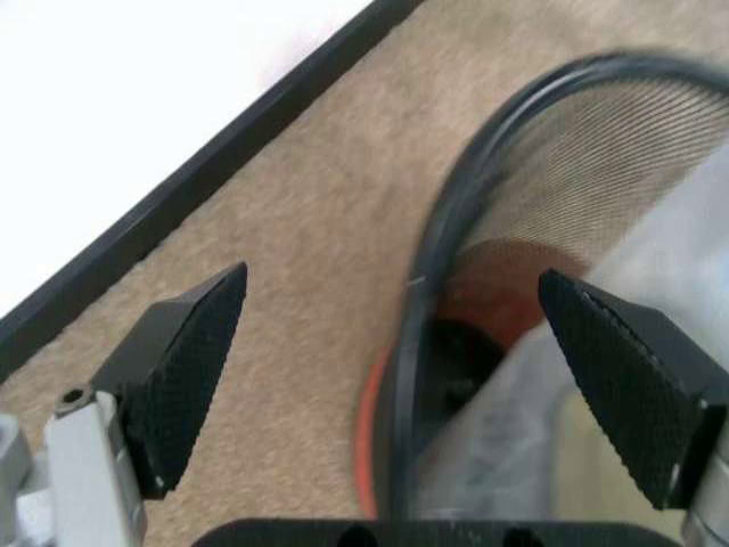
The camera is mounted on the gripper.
[request] Give me the range from the camera to point [347, 169]. (Unit: centimetres) Just the number.
[reply] 40.6
[request] Compute the depth of point [326, 296] in camera coordinates. (Unit: centimetres) Just the number.
[reply] 37.2
[request] Depth of point [276, 87] from the viewer (centimetres)? Just the number.
[reply] 35.0
[request] Under 20 centimeters from the camera, point [152, 207]? True or false?
[reply] False
[request] Camera-to-point [320, 357] range (centimetres)? Just the number.
[reply] 35.8
[request] Camera-to-point [213, 70] range (centimetres)? Just the number.
[reply] 29.8
[request] Estimate, in the real 3D scene, the distance from point [236, 176] to point [276, 87]. (Unit: centimetres) Just the number.
[reply] 8.2
